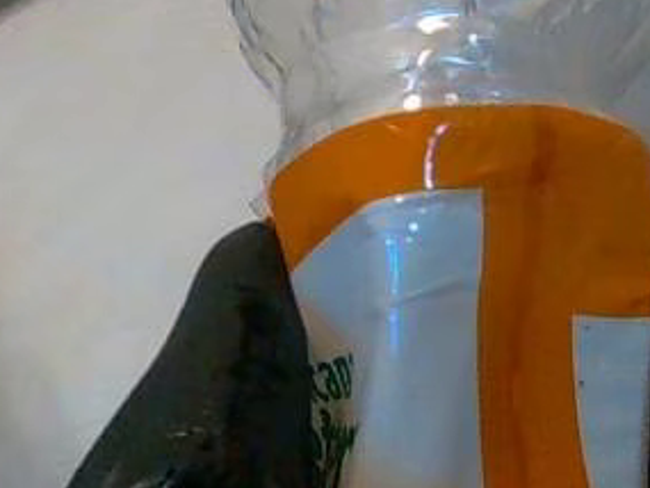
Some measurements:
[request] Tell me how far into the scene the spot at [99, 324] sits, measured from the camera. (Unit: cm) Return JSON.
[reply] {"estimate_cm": 42.0}
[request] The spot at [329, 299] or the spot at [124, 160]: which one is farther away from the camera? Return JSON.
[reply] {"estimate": "spot at [124, 160]"}
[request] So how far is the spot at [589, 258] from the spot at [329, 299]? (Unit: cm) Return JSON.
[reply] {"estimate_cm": 2.2}
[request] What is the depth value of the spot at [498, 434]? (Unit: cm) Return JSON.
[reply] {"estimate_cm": 7.0}
